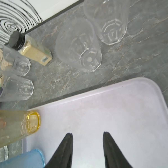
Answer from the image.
### Along the gripper's forward direction, how far do the fingertips have left to the tray seen at x=130, y=109?
[A] 13 centimeters
[B] 9 centimeters
B

### Horizontal alignment with the tray seen at x=130, y=109 requires moving which way, left or right?
[A] right
[B] left
A

